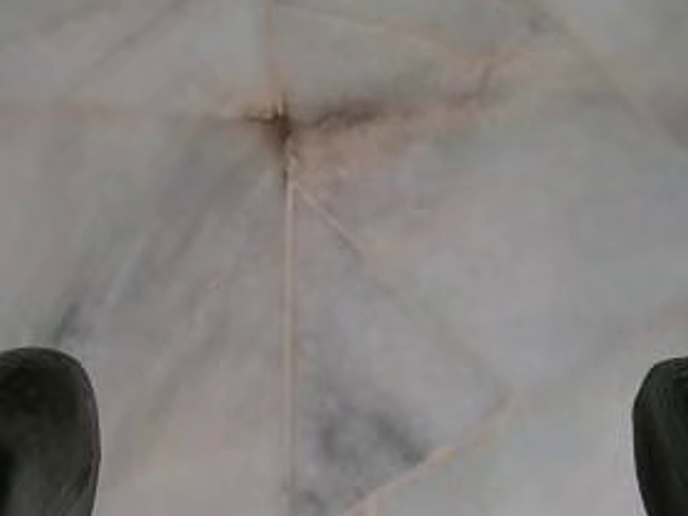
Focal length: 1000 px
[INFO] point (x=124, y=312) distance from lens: 689 mm.
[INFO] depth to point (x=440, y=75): 764 mm.
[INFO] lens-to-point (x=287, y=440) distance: 681 mm.
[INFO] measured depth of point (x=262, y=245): 714 mm.
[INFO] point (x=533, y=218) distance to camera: 747 mm.
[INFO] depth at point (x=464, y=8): 781 mm.
